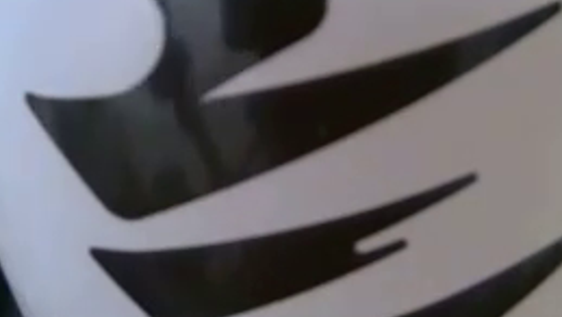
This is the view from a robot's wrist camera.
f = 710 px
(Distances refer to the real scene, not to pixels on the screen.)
distance point (192, 237) to point (228, 279) = 5 millimeters.
dist point (304, 113) to point (198, 124) = 8 millimeters.
depth of point (198, 124) = 52 millimeters.
